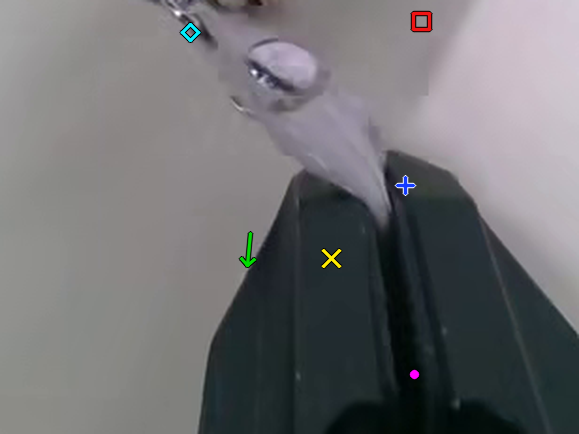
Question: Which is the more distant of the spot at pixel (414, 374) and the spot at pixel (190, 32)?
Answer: spot at pixel (190, 32)

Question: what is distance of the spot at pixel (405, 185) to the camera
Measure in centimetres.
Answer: 7.7

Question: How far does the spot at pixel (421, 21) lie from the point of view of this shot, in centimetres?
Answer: 10.9

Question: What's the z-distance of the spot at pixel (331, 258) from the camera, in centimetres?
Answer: 6.9

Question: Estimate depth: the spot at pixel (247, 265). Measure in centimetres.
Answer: 8.8

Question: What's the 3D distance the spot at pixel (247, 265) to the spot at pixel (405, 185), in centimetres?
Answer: 2.2

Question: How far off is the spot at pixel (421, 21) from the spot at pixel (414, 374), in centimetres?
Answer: 6.2

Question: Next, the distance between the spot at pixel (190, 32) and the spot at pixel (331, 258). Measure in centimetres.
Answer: 4.2

